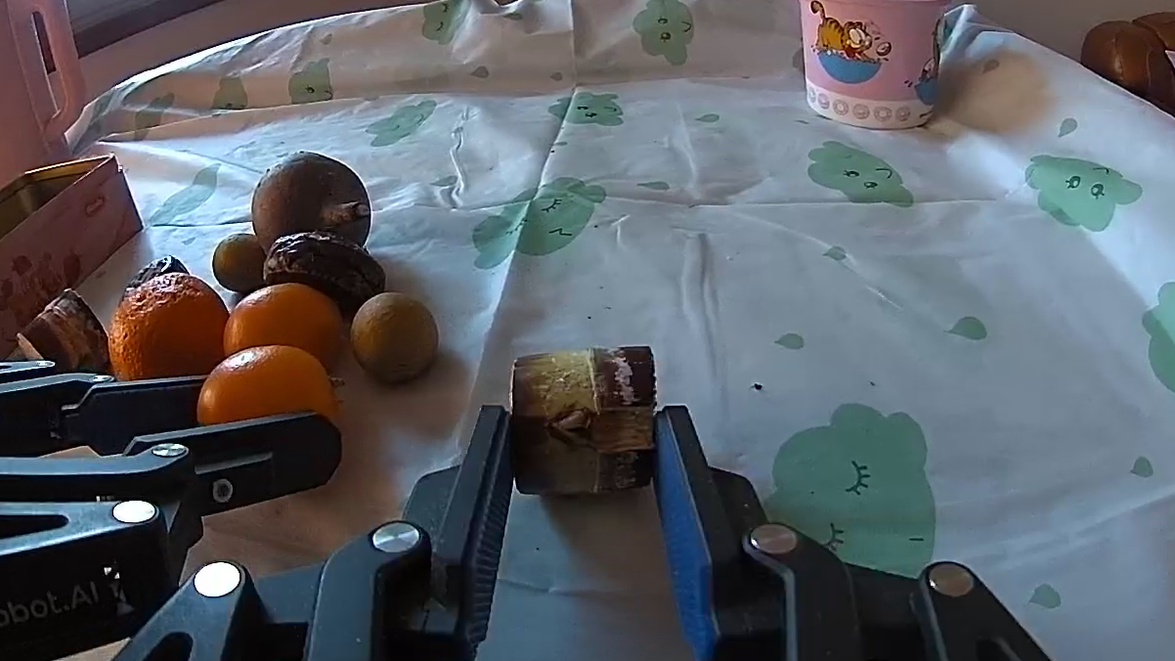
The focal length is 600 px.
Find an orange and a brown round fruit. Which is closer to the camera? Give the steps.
Orange: at (269, 380), depth ≈ 13.1 cm
Brown round fruit: at (394, 336), depth ≈ 16.1 cm
Comparison: 13.1 < 16.1
Closer: orange
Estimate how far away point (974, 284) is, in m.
0.181
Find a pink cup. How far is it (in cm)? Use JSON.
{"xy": [872, 27], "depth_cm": 28.0}
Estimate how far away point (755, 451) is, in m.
0.138
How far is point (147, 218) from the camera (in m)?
0.297
